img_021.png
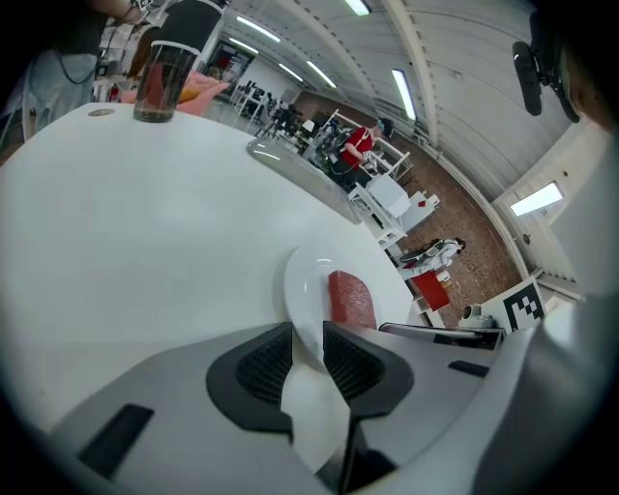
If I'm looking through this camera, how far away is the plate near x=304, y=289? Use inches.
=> 5.3 inches.
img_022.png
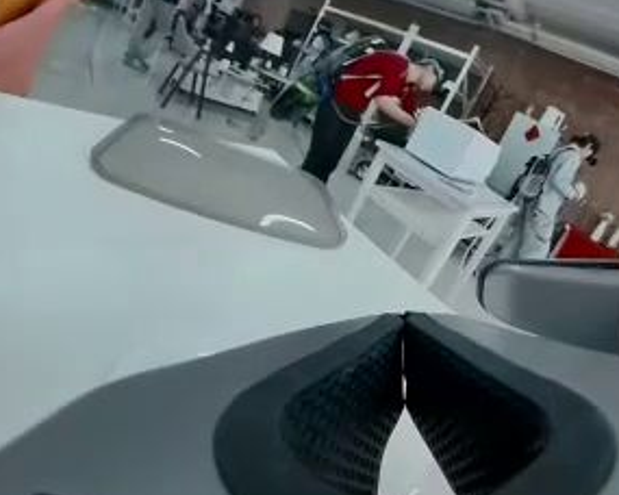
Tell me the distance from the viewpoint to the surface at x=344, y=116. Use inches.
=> 65.3 inches.
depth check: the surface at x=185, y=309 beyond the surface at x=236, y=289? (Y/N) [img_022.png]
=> N.
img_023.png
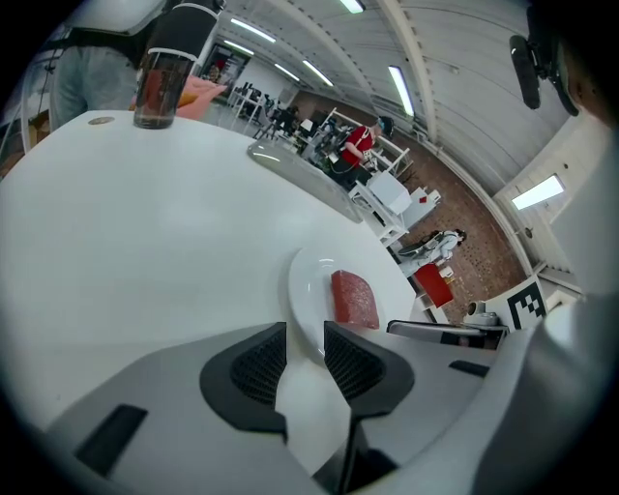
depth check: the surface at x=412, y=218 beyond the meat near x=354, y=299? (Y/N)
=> Y.
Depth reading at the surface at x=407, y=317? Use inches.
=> 10.0 inches.
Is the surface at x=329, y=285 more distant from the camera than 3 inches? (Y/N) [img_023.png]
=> Y.
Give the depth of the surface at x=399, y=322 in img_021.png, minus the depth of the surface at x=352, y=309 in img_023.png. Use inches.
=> 3.8 inches.
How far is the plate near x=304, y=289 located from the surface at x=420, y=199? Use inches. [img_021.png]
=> 135.9 inches.
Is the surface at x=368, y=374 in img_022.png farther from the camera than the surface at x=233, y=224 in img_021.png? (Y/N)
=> N.
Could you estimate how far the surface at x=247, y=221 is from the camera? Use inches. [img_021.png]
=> 6.0 inches.
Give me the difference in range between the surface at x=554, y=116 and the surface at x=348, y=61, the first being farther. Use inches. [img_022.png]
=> 34.3 inches.
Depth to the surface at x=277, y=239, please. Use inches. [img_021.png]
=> 6.6 inches.
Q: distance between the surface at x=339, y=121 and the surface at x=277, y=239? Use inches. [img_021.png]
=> 217.9 inches.
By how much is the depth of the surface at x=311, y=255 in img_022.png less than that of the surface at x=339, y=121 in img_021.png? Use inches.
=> 130.6 inches.
